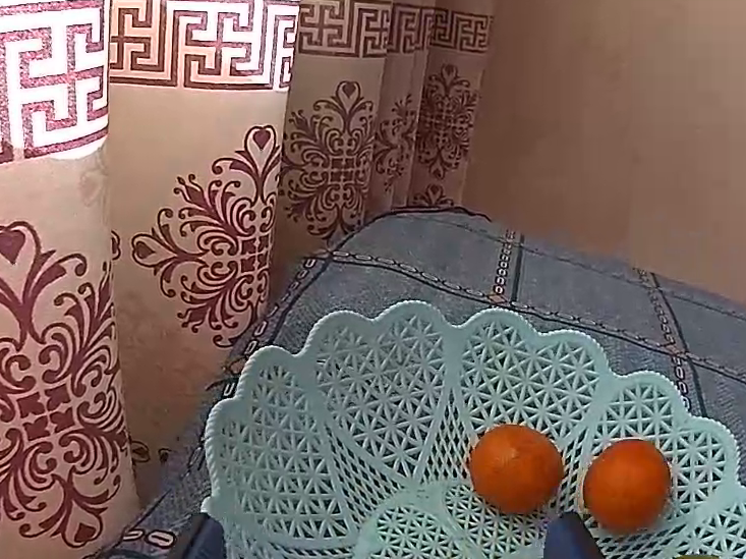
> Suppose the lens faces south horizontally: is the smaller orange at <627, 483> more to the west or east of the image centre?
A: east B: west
B
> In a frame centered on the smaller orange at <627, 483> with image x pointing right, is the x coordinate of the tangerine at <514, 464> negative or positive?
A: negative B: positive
A
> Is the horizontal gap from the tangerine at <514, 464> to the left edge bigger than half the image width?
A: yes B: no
A
